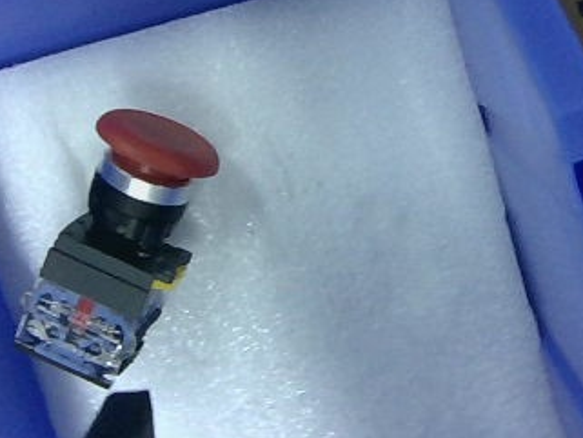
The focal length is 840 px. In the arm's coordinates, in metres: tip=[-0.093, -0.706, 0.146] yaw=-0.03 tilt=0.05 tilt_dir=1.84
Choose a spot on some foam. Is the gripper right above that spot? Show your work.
Foam: at (340, 368)
Spot straight below the gripper: (384, 258)
Error right in the picture ≈ -0.015 m
Error up in the picture ≈ -0.037 m
Picture right, in the arm's axes = (cos(yaw), sin(yaw)) = (cos(-0.03), sin(-0.03)) = (1.000, -0.030)
Picture up, in the arm's axes = (-sin(yaw), cos(yaw)) = (0.030, 1.000)
Move = error right × picture right + error up × picture up = -0.015 × (1.000, -0.030) + (-0.037) × (0.030, 1.000) = (-0.016, -0.037) m
New position = tip + move = (-0.093, -0.706) + (-0.016, -0.037) = (-0.109, -0.743) m
Distance to move = √((-0.016)² + (-0.037)²) = 0.040 m
Lined up (within 0.02 m)? 0.040 ≥ 0.02, so no
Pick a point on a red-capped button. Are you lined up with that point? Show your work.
Red-capped button: at (158, 149)
Spot straight below the gripper: (384, 258)
Error right in the picture ≈ -0.064 m
Error up in the picture ≈ 0.041 m
Picture right, in the arm's axes = (cos(yaw), sin(yaw)) = (cos(-0.03), sin(-0.03)) = (1.000, -0.030)
Picture up, in the arm's axes = (-sin(yaw), cos(yaw)) = (0.030, 1.000)
Move = error right × picture right + error up × picture up = -0.064 × (1.000, -0.030) + 0.041 × (0.030, 1.000) = (-0.063, 0.043) m
New position = tip + move = (-0.093, -0.706) + (-0.063, 0.043) = (-0.156, -0.663) m
Distance to move = √((-0.063)² + 0.043²) = 0.076 m
Lined up (within 0.02 m)? 0.076 ≥ 0.02, so no
